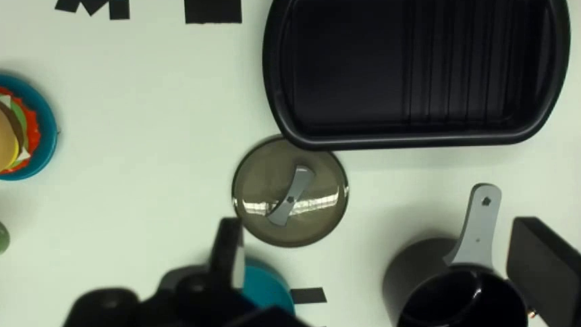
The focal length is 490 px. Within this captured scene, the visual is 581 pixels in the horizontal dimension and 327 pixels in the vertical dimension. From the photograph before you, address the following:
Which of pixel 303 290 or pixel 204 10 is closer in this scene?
pixel 204 10

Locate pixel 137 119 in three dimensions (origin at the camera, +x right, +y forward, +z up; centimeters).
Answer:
(-14.2, 45.9, 4.1)

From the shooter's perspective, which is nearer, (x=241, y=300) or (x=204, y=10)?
(x=241, y=300)

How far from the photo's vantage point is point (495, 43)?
439 mm

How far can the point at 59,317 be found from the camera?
51.1 centimetres

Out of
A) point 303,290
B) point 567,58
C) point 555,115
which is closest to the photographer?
point 567,58

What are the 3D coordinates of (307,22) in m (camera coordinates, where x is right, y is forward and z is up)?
(0.014, 0.427, 0.121)

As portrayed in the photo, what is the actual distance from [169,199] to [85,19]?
0.590ft

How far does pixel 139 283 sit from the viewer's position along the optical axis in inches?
19.84

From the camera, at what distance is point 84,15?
43.2 cm

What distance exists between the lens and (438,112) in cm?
45.6

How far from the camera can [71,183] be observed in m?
0.474

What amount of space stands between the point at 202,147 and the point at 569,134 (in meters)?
0.345

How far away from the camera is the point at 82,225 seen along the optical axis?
0.486 m

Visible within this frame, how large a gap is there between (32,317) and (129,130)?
0.231m

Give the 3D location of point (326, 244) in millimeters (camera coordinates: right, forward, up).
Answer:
(36, 498, -81)

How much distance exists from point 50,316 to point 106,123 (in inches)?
8.61

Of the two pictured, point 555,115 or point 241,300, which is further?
point 555,115

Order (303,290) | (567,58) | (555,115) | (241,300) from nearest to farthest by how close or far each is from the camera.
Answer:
1. (241,300)
2. (567,58)
3. (555,115)
4. (303,290)

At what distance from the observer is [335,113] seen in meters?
0.455

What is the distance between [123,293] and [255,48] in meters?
0.357

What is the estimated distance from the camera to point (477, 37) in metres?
0.437

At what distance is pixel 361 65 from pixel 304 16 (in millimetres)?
66
